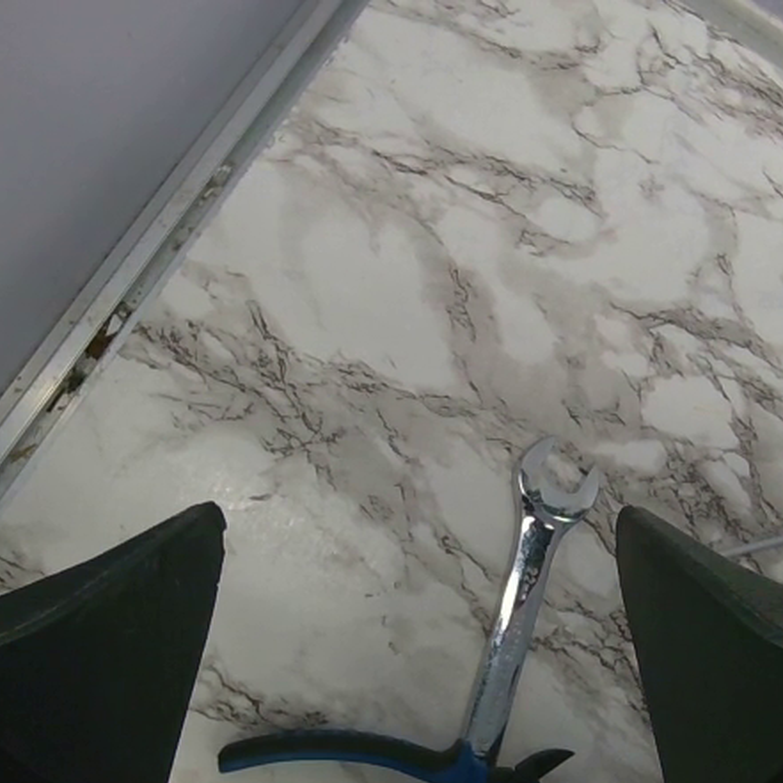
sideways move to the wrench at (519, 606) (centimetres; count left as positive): -4
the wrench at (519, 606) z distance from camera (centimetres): 33
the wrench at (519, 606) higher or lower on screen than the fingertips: lower
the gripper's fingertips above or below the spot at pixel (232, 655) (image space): above
